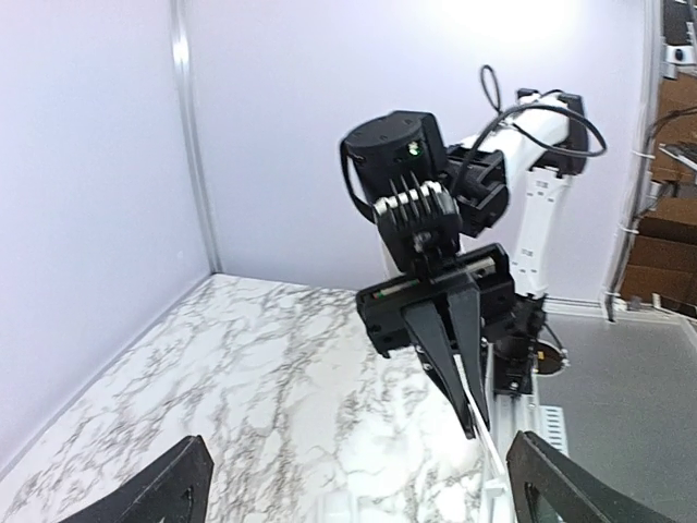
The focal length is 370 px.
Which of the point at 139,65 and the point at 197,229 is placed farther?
the point at 197,229

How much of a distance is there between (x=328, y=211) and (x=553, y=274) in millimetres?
532

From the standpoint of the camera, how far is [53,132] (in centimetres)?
48.1

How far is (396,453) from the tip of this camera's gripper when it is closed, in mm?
426

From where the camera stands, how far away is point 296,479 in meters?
0.432

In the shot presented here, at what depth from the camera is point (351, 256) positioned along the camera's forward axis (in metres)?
0.869

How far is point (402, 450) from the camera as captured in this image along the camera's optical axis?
46.9 centimetres

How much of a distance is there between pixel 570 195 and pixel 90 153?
3.166ft

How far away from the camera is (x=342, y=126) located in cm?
73.4

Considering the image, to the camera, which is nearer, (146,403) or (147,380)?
(146,403)

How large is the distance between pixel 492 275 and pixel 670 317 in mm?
796

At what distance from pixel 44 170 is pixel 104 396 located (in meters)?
0.428

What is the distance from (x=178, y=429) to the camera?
500 mm

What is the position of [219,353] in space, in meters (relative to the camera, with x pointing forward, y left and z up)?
(0.668, 0.263, -0.163)

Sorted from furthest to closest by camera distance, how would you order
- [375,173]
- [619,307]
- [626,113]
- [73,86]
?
[619,307], [626,113], [73,86], [375,173]

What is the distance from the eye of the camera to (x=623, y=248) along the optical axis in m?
0.643

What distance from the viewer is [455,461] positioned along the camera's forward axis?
445 millimetres

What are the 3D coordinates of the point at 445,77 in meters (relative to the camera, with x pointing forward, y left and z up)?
(0.626, -0.173, 0.366)

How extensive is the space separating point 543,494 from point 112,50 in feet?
2.926

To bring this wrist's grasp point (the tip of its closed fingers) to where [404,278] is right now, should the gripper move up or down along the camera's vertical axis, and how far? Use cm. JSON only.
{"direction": "up", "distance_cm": 4.7}

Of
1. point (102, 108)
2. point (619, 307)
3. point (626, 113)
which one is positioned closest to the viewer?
point (626, 113)

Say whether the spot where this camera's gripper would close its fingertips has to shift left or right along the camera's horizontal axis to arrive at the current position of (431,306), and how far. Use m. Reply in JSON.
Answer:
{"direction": "right", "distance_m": 0.043}

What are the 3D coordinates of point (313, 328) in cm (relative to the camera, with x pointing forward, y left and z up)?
(73.1, 8.5, -11.9)

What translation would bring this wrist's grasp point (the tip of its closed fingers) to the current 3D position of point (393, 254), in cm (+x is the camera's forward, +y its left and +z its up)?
(8.5, -1.7, 6.0)

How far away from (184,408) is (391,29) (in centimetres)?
78.6

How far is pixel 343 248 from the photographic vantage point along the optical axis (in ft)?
2.840
